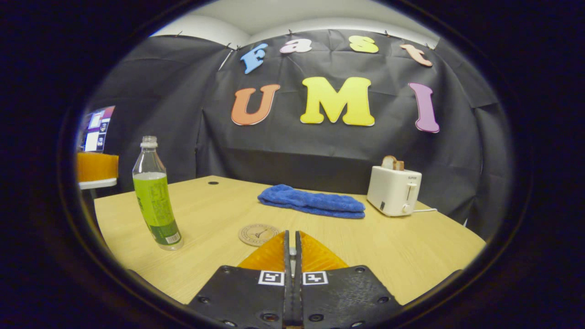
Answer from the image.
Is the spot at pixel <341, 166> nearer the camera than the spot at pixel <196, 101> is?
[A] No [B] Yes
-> [B]
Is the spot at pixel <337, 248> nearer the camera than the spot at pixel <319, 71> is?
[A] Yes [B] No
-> [A]
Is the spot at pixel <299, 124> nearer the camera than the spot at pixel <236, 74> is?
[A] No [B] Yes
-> [B]
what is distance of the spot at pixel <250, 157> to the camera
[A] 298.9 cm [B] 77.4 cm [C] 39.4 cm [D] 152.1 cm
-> [B]
